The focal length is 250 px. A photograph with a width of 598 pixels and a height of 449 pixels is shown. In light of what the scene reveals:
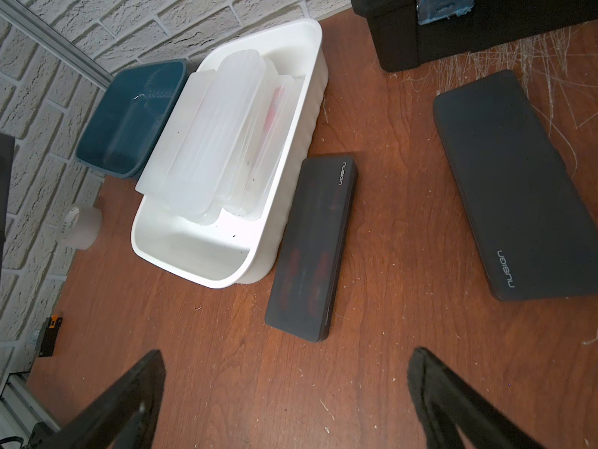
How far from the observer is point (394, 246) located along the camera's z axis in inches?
10.37

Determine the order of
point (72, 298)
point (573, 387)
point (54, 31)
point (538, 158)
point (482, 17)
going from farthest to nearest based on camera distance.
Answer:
point (54, 31)
point (72, 298)
point (482, 17)
point (538, 158)
point (573, 387)

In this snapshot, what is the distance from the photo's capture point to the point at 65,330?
500mm

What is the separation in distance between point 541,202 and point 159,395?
270 mm

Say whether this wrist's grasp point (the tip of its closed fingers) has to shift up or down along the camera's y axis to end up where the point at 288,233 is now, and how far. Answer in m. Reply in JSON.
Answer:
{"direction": "up", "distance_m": 0.039}

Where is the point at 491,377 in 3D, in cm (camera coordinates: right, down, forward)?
(14.9, 11.1, 20.4)

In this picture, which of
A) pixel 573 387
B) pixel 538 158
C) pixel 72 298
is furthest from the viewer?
pixel 72 298

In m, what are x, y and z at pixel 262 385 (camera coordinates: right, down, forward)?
(-0.041, 0.168, 0.283)

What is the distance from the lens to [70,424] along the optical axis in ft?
0.20

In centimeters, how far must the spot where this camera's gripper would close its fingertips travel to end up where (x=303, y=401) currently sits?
20.3

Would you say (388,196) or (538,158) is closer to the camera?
(538,158)

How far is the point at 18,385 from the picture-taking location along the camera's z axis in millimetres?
514

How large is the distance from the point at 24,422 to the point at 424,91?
85.3cm

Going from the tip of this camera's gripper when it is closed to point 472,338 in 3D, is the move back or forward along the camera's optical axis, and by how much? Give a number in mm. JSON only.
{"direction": "forward", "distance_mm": 119}

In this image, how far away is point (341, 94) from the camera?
13.88 inches

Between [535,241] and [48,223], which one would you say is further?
[48,223]

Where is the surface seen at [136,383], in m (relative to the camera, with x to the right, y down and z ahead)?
(-0.049, 0.045, 0.075)

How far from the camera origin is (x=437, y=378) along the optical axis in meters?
0.09

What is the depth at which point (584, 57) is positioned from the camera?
0.24 metres

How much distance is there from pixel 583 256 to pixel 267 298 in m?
0.28

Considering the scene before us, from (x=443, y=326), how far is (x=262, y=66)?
1.109 feet

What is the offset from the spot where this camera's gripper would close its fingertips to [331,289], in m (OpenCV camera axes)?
(0.036, 0.012, 0.164)

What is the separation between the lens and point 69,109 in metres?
0.63

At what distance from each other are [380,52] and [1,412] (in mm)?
942

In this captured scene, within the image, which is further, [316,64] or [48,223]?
[48,223]

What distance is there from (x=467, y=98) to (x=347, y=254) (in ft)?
0.60

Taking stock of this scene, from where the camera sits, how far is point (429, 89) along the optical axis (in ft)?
0.97
